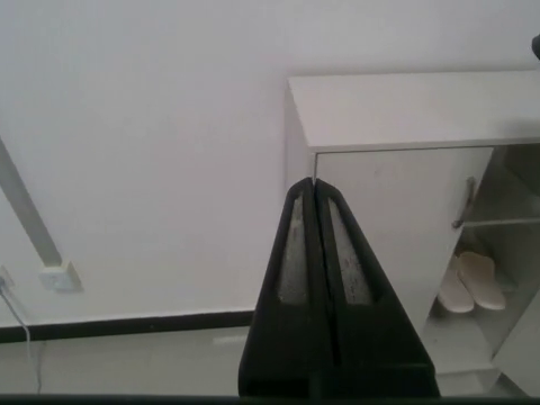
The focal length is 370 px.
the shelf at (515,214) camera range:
66.9 centimeters.
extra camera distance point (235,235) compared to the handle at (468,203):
37.3 centimeters.
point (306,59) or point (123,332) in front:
Point (306,59).
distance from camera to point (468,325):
92.6 centimeters.
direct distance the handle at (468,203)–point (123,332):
95.2 centimeters.
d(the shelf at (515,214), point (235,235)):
58.3 centimeters.
